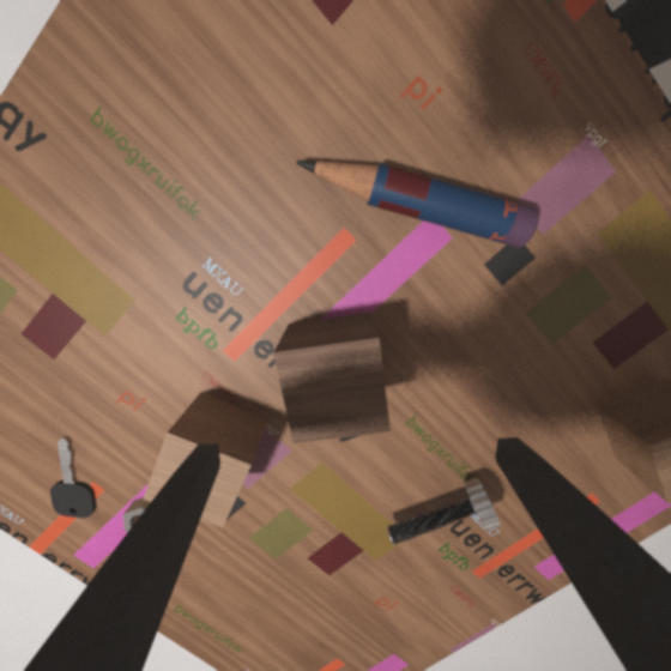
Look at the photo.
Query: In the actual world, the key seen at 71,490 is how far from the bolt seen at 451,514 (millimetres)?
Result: approx. 205mm
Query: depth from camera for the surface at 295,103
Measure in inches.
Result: approx. 5.7in
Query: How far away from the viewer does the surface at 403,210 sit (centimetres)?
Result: approx. 14.3cm
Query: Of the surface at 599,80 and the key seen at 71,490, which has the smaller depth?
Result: the surface at 599,80
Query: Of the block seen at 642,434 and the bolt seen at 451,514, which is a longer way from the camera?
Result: the bolt
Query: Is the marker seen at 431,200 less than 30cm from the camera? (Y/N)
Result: Y
